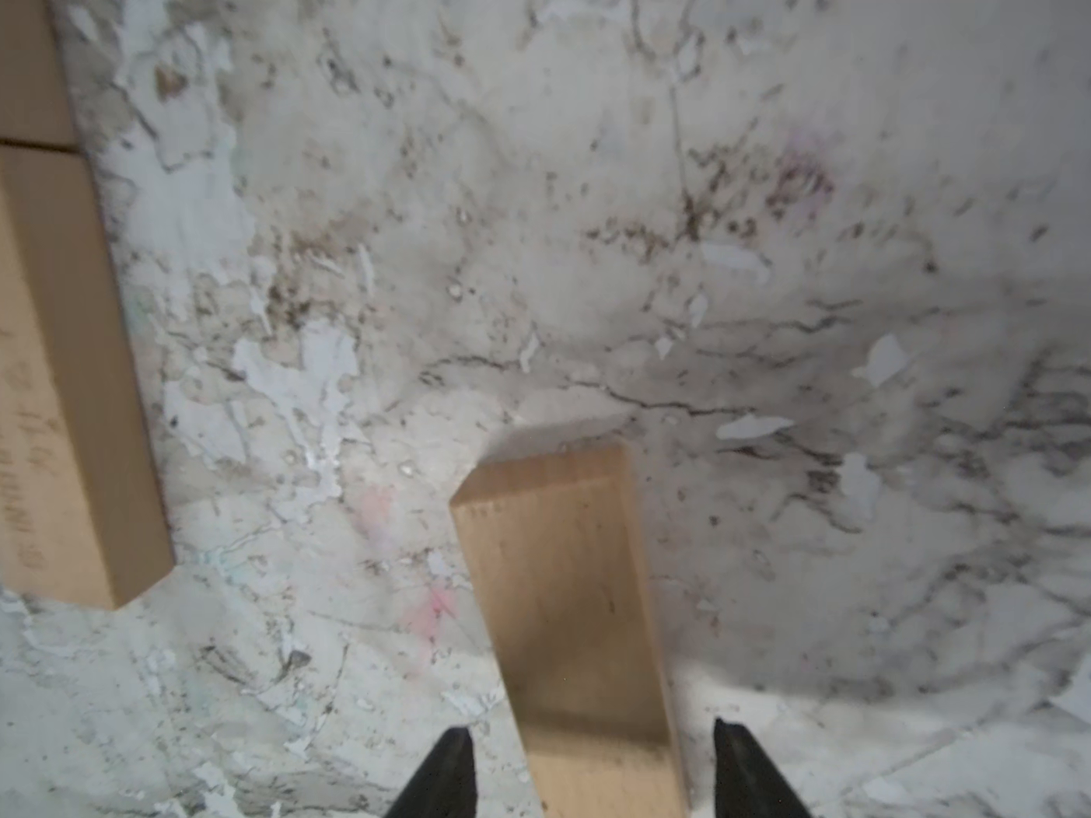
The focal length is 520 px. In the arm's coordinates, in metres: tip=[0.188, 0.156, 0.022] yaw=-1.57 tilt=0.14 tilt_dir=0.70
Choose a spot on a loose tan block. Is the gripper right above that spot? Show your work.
Loose tan block: pixel (575, 614)
Going straight down, the gripper lands at: (586, 738)
Gap right in the picture ≈ -0.002 m
Gap up in the picture ≈ 0.027 m
Picture right, in the arm's axes = (cos(yaw), sin(yaw)) = (cos(-1.57), sin(-1.57)) = (0.001, -1.000)
Picture up, in the arm's axes = (-sin(yaw), cos(yaw)) = (1.000, 0.001)
Move = gap right × picture right + gap up × picture up = -0.002 × (0.001, -1.000) + 0.027 × (1.000, 0.001) = (0.027, 0.002) m
Target = tip + move = (0.188, 0.156) + (0.027, 0.002) = (0.215, 0.158) m
Distance to move = √(0.027² + 0.002²) = 0.027 m
Lined up (within 0.02 m)? 0.027 ≥ 0.02, so no
